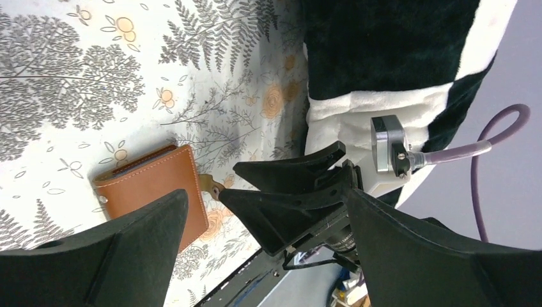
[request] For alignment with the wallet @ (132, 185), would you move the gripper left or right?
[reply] Left
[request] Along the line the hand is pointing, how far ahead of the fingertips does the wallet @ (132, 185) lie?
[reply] 39 mm
